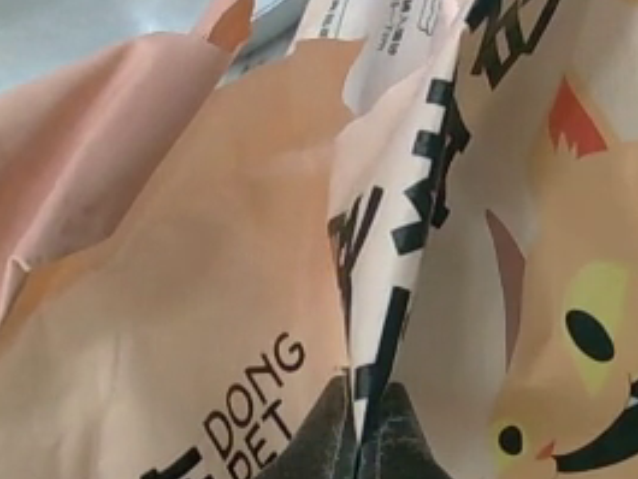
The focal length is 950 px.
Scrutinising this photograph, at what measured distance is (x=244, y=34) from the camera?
0.148 metres

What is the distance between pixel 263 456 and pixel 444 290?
3.7cm

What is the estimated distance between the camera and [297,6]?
12.32 inches

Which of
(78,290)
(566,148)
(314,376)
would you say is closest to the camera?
(78,290)

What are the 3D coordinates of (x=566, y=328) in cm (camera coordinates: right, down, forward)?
(4.5, 1.6, 16.7)

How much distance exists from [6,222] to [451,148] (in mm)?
60

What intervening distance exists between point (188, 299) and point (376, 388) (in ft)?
0.123

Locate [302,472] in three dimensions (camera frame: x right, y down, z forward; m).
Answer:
(-0.002, 0.026, 0.104)

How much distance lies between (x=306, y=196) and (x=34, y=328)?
0.180 feet

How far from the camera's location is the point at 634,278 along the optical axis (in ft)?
0.585

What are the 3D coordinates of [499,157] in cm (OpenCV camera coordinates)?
(3.0, -1.3, 15.5)

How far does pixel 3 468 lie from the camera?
0.121m

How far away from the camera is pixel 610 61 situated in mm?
177

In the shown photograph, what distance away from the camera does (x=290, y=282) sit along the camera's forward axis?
0.154 metres

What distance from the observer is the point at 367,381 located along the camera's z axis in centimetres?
11.6

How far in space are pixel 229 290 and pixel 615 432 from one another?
0.273ft

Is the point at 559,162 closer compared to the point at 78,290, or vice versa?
the point at 78,290

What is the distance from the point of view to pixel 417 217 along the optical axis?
0.389ft

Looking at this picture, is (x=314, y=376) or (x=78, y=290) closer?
(x=78, y=290)

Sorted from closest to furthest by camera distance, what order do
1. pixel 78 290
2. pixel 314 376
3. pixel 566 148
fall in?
pixel 78 290 → pixel 314 376 → pixel 566 148

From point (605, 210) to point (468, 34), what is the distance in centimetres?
6.8

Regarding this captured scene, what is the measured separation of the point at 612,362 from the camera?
17.2cm
